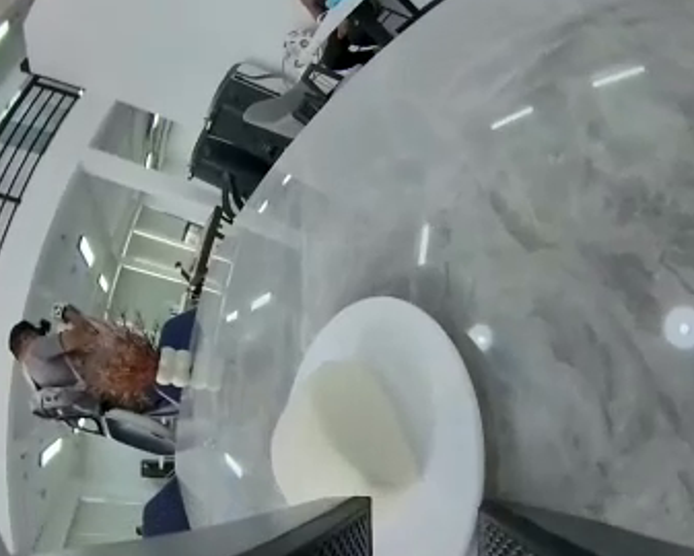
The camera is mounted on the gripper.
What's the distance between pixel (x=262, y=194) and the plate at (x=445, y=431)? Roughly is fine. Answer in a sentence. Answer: I'd say 565 millimetres.
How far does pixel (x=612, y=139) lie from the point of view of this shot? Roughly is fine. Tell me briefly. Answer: 91 millimetres from the camera.
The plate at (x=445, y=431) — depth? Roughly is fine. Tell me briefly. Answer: Approximately 99 millimetres.
